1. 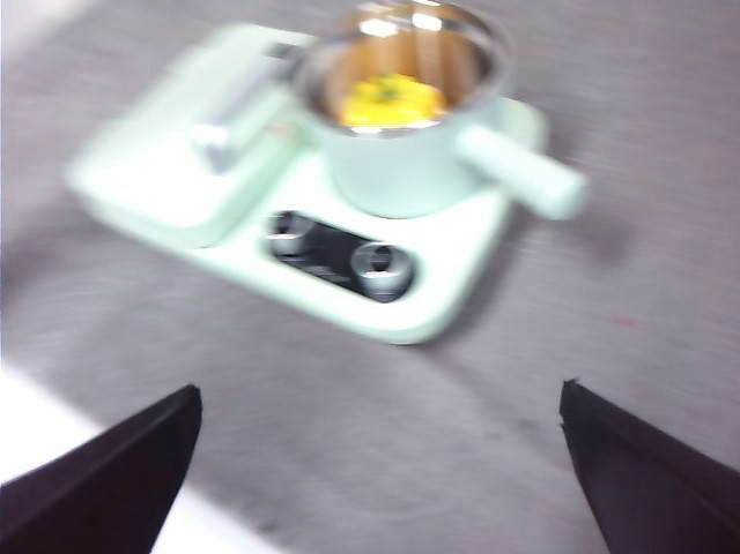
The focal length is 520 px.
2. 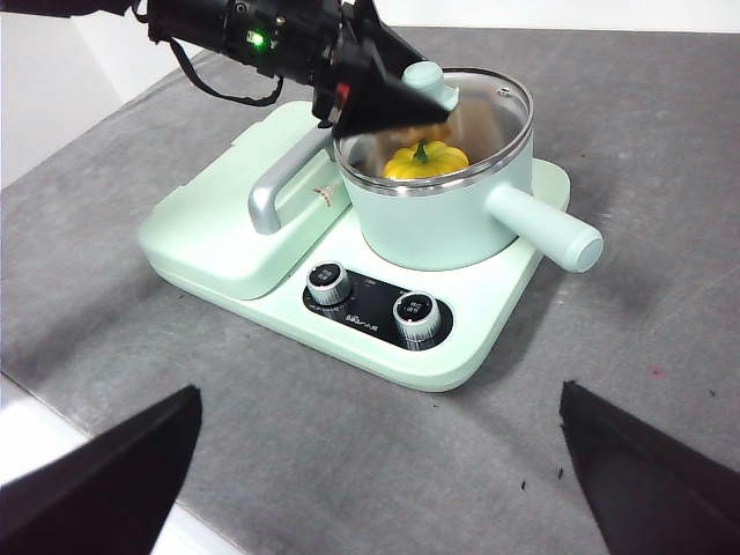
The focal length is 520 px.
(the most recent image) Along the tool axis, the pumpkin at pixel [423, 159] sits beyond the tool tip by 34.2 cm.
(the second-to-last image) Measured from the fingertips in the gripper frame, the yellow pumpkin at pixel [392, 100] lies 1.0 cm to the right, 5.2 cm up and 32.7 cm forward.
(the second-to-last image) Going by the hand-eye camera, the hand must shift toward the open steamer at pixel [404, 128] up.
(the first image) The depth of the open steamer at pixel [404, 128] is 33.6 cm.
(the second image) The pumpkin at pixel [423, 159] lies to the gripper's right.
